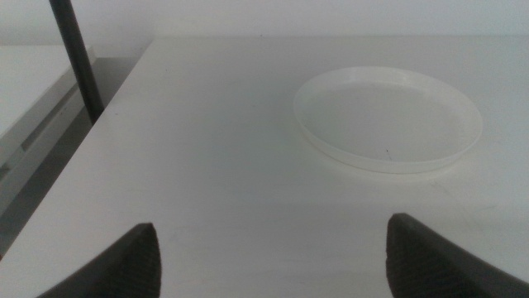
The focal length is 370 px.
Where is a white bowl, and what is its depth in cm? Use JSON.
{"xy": [388, 117], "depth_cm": 39.8}
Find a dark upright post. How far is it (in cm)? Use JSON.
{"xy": [76, 57], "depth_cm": 38.8}
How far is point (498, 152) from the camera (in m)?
0.352
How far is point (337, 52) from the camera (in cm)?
54.1
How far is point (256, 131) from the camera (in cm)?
38.8
